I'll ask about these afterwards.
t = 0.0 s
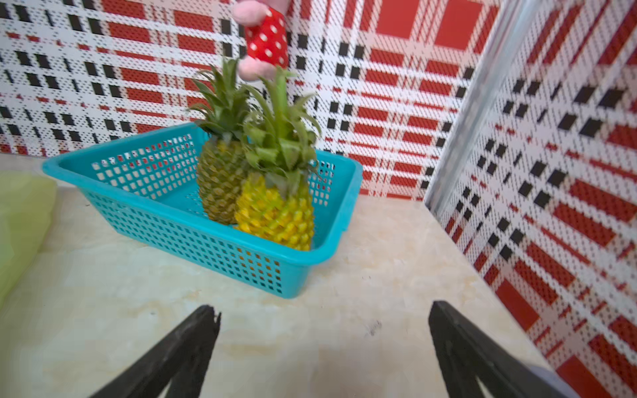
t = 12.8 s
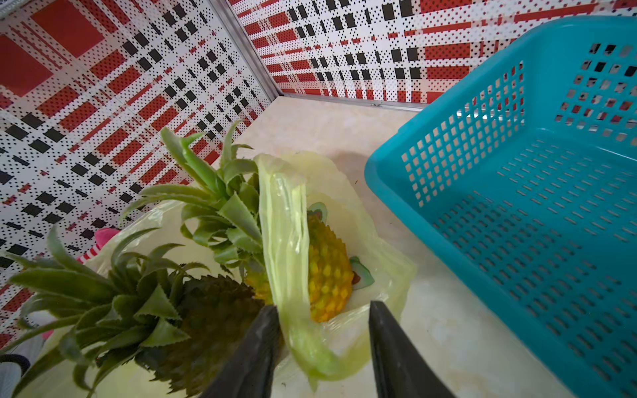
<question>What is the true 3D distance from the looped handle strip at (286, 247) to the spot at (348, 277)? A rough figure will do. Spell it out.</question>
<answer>six inches</answer>
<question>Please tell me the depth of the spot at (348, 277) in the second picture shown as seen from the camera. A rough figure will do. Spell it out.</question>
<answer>nine inches</answer>
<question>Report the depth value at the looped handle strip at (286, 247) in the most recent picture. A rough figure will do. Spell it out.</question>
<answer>four inches</answer>
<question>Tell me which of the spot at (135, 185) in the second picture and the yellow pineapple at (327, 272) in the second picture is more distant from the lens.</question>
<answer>the spot at (135, 185) in the second picture</answer>
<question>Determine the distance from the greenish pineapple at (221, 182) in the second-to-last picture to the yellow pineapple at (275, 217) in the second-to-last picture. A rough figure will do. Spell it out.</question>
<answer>five inches</answer>
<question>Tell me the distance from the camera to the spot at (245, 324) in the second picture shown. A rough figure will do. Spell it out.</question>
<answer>eight inches</answer>
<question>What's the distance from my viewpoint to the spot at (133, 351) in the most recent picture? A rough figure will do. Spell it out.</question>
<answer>six inches</answer>
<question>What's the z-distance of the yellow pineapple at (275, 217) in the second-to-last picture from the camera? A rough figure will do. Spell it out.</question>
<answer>nine inches</answer>
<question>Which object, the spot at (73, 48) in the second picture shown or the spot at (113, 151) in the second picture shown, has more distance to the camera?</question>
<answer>the spot at (113, 151) in the second picture shown</answer>
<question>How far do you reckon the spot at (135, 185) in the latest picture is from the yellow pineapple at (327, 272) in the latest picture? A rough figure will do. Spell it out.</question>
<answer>twenty-four inches</answer>
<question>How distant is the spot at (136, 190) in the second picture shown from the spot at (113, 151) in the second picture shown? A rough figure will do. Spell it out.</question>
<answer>four inches</answer>
